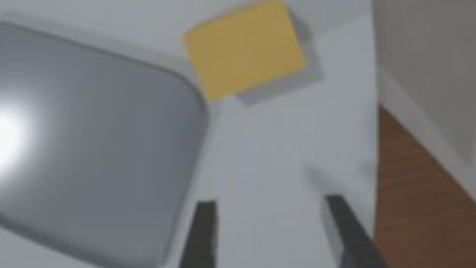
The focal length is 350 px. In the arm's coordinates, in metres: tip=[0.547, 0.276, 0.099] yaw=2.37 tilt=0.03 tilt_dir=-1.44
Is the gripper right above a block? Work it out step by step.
Block: pixel (243, 48)
Going straight down, the gripper lands at: (255, 86)
Gap right in the image: about -0.007 m
Gap up in the image: about 0.035 m
Image right, in the arm's axes = (cos(yaw), sin(yaw)) = (cos(2.37), sin(2.37)) = (-0.717, 0.697)
Image up, in the arm's axes = (-sin(yaw), cos(yaw)) = (-0.697, -0.717)
Move = gap right * image right + gap up * image up = -0.007 * (-0.717, 0.697) + 0.035 * (-0.697, -0.717) = (-0.019, -0.030) m
Goal = tip + move = (0.547, 0.276) + (-0.019, -0.030) = (0.528, 0.246) m
Length of the move = sqrt((-0.019)^2 + (-0.030)^2) = 0.036 m
Lined up (within 0.02 m)? 0.036 >= 0.02, so no
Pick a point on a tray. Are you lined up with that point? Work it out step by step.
Tray: pixel (76, 144)
Going straight down, the gripper lands at: (255, 86)
Gap right in the image: about -0.138 m
Gap up in the image: about -0.040 m
Image right, in the arm's axes = (cos(yaw), sin(yaw)) = (cos(2.37), sin(2.37)) = (-0.717, 0.697)
Image up, in the arm's axes = (-sin(yaw), cos(yaw)) = (-0.697, -0.717)
Move = gap right * image right + gap up * image up = -0.138 * (-0.717, 0.697) + (-0.040) * (-0.697, -0.717) = (0.127, -0.068) m
Goal = tip + move = (0.547, 0.276) + (0.127, -0.068) = (0.674, 0.208) m
Length of the move = sqrt(0.127^2 + (-0.068)^2) = 0.144 m
Lined up (within 0.02 m)? 0.144 >= 0.02, so no
